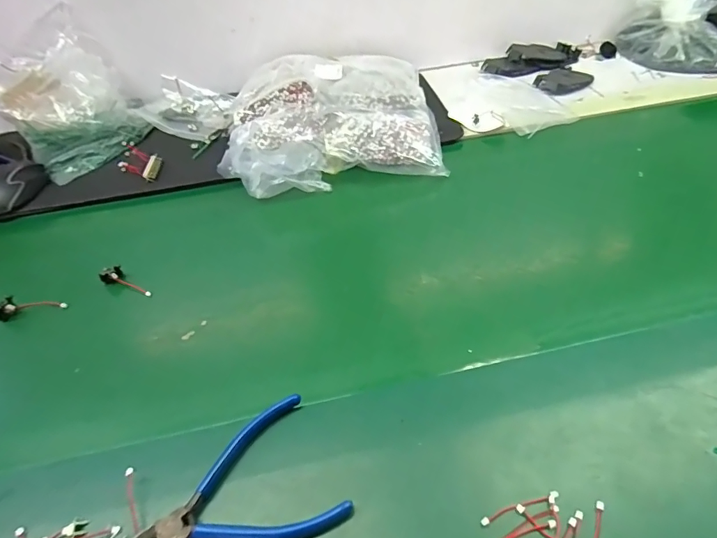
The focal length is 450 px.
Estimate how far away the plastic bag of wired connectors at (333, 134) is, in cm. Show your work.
Edge pixels: (217, 166), (439, 136)
True size ≈ 34.1 cm
Apparent size = √((439 − 217)² + (166 − 136)²) = 224 px
Distance from the camera = focal length × true size / apparent size = 450 × 34.1 / 224 = 68.5 cm
